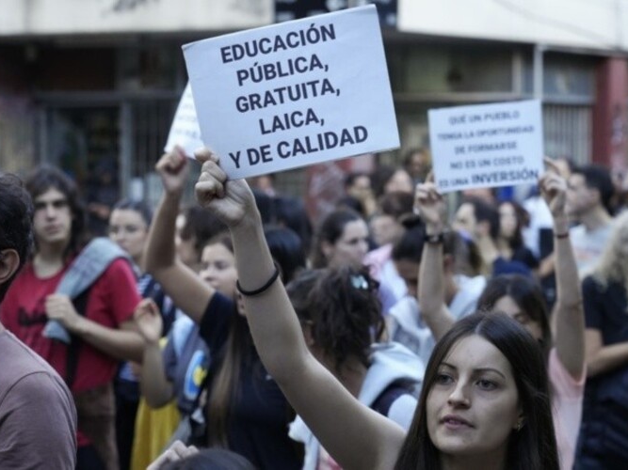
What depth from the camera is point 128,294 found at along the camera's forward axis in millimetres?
10126

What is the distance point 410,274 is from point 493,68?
19.7 metres

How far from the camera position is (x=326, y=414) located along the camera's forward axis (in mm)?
5289

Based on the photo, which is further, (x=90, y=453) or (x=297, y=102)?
(x=90, y=453)

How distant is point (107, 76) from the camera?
96.7 ft

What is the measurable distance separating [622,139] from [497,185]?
23.9 m

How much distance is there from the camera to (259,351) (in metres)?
5.28

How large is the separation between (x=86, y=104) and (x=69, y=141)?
59 cm

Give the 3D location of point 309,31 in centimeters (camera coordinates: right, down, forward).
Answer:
(-1, -53, 566)

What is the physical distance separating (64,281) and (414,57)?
63.5 ft

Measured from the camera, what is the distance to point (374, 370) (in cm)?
691

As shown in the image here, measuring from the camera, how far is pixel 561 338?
8477mm

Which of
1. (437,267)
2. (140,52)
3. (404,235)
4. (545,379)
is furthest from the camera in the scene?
(140,52)

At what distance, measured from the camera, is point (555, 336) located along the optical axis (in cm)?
860

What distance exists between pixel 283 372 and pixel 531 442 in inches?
24.4

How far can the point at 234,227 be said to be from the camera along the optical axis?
205 inches

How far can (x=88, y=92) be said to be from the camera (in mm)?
29518

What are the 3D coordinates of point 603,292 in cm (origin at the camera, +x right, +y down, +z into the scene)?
(137, 27, 1032)

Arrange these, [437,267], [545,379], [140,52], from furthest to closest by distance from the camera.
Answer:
[140,52] → [437,267] → [545,379]

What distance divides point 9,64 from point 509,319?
24.7 metres

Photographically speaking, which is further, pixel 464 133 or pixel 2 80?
pixel 2 80

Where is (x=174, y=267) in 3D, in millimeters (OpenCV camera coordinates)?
(-561, 131, 8751)

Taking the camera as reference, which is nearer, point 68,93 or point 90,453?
point 90,453
